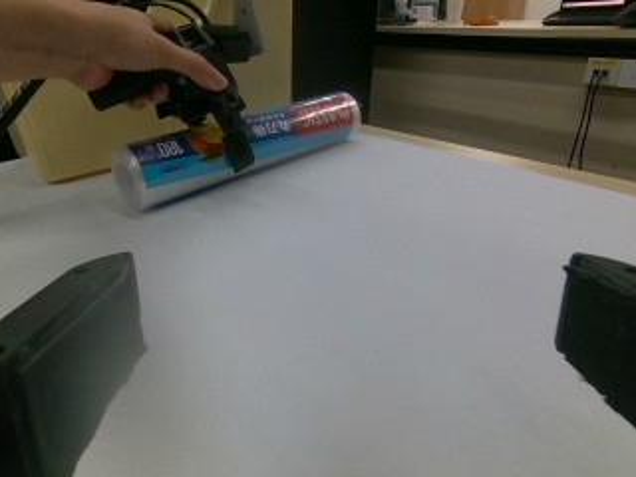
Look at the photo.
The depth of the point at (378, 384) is 21 centimeters.
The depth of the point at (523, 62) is 141 centimeters.
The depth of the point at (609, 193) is 39 centimeters.
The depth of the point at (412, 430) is 18 centimeters.
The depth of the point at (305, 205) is 39 centimeters.
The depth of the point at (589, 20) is 122 centimeters.
